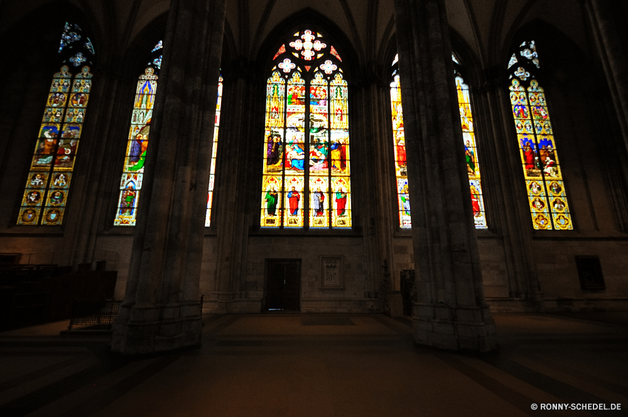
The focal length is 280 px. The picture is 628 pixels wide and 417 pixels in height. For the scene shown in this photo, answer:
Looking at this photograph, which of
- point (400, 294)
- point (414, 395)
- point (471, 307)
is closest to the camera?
point (414, 395)

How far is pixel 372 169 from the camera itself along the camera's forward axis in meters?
12.0

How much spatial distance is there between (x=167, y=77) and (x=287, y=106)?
805cm

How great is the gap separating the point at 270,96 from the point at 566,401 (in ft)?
44.6

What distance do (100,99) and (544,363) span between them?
53.0 feet

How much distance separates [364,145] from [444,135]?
6824 millimetres

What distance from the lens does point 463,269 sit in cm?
523

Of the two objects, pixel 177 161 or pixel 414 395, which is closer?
pixel 414 395

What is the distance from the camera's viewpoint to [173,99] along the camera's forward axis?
5.57 metres

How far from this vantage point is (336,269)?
1148 centimetres

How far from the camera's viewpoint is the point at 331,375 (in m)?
3.64

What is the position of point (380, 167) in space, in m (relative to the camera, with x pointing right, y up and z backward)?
(2.80, 1.70, -11.91)

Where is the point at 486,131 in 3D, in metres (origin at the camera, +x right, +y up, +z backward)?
(7.84, 3.50, -12.92)

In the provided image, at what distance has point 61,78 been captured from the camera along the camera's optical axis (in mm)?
12930

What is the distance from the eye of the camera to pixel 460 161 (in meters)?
5.71

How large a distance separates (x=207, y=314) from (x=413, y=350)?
291 inches

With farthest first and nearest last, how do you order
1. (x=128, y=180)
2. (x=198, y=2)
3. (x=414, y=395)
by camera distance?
(x=128, y=180)
(x=198, y=2)
(x=414, y=395)

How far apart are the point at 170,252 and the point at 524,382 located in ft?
18.2

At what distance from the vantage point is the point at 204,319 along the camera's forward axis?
28.2 ft

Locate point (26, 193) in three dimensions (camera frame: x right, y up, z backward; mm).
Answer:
(-11632, 596, -11477)

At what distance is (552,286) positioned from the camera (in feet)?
37.9

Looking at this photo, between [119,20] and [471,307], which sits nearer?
[471,307]

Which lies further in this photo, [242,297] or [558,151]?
[558,151]
